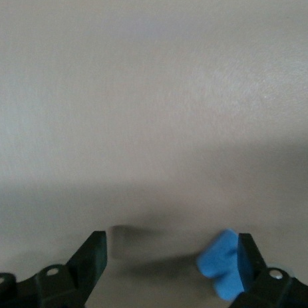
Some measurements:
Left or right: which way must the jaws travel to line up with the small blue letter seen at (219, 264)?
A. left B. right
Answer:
B
